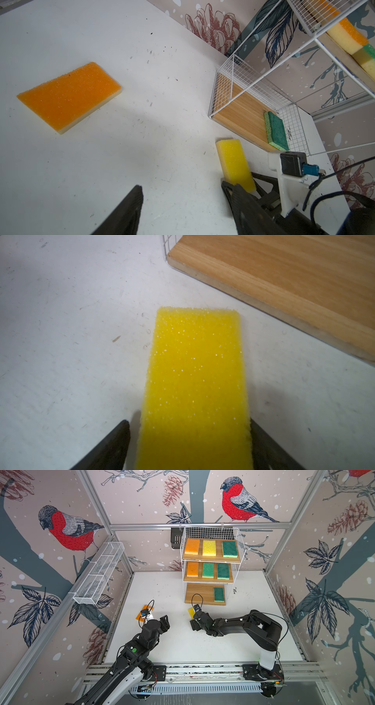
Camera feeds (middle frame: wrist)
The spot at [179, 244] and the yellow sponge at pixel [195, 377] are 0.13 metres apart.
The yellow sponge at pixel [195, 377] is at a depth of 0.09 metres.
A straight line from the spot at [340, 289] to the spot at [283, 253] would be 0.06 metres long.
